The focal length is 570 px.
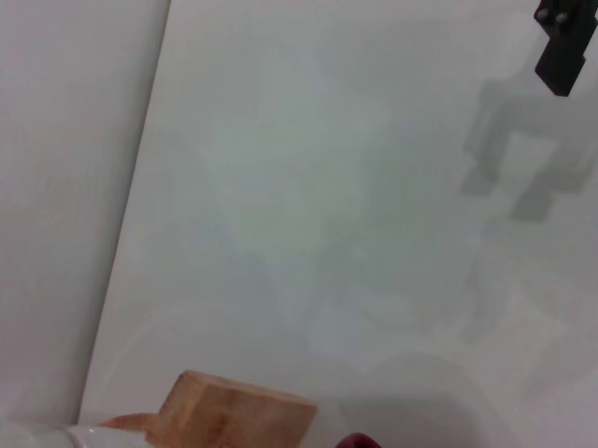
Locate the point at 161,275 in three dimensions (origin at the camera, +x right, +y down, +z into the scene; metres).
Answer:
(-0.099, 0.037, 0.429)

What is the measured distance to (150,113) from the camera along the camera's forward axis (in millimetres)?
491

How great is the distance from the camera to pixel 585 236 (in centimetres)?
32.2

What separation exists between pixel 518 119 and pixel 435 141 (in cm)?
5.1

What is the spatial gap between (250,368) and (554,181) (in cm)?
22.1

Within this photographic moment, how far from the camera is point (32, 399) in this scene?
0.39 m

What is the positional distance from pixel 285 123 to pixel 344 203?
86mm

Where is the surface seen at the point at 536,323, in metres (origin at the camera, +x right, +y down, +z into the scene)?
(0.134, 0.054, 0.317)

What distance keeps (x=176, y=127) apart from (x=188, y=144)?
23mm

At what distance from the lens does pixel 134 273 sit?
439 millimetres

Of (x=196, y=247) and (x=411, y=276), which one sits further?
(x=196, y=247)

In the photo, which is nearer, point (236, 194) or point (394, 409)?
point (394, 409)

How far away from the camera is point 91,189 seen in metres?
0.45

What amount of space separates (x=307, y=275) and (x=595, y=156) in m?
0.19

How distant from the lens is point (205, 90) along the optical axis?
0.47 metres

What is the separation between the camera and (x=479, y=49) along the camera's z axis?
0.39 meters

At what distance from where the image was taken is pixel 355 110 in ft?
1.34

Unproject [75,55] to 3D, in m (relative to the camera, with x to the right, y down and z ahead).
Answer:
(-0.164, -0.130, 0.434)

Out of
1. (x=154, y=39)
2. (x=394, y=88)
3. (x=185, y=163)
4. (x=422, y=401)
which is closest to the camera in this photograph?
(x=422, y=401)

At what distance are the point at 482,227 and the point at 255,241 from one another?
0.506 feet

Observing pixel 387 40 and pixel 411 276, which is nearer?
pixel 411 276

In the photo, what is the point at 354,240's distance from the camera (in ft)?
1.24

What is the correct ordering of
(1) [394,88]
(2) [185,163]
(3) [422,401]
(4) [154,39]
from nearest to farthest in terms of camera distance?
1. (3) [422,401]
2. (1) [394,88]
3. (2) [185,163]
4. (4) [154,39]
